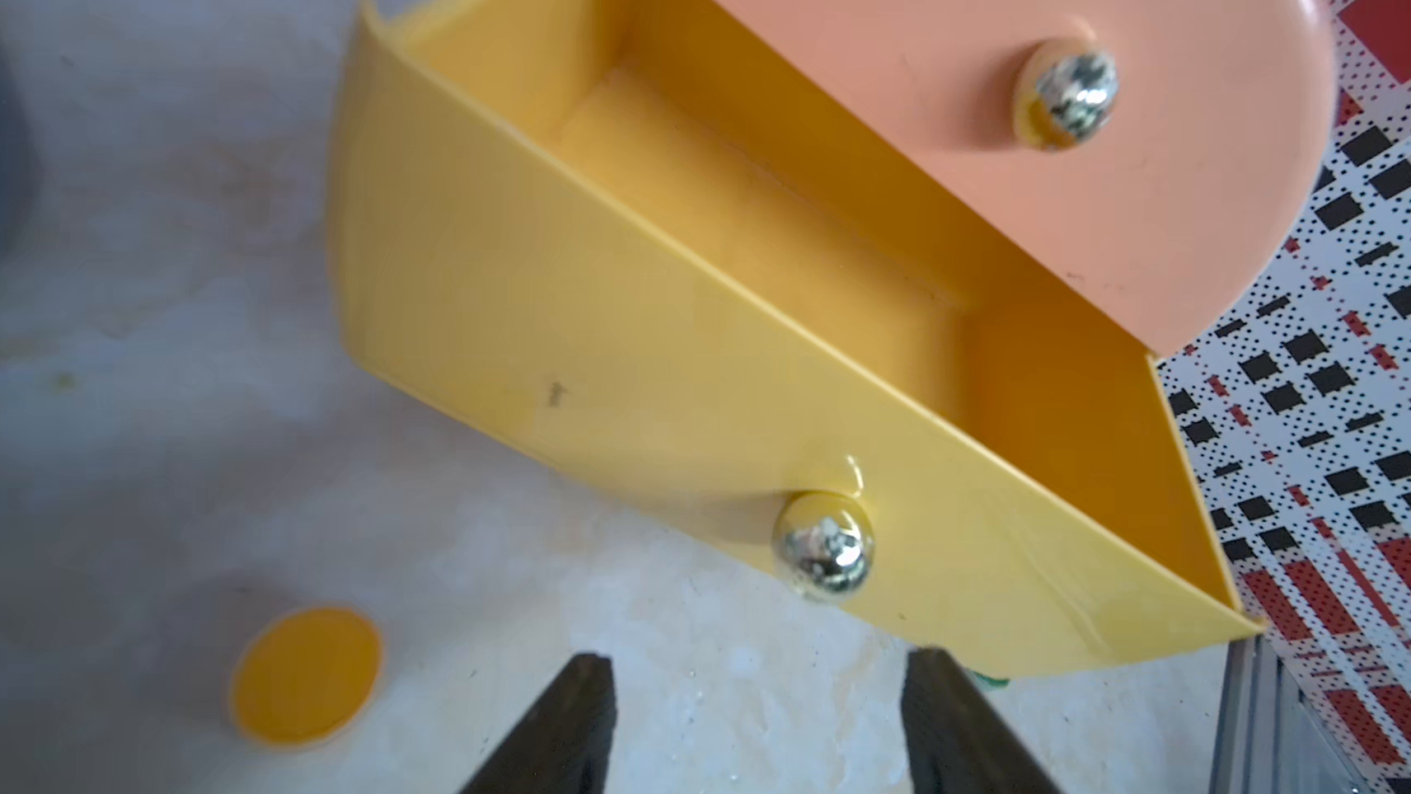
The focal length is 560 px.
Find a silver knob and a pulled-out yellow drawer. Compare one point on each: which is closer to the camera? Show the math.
Silver knob: pixel (820, 532), depth ≈ 11.6 cm
Pulled-out yellow drawer: pixel (649, 267), depth ≈ 8.6 cm
Depths: 8.6 < 11.6
Closer to the camera: pulled-out yellow drawer
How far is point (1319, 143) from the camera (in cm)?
13.7
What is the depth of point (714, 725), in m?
0.228
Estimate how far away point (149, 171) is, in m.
0.207
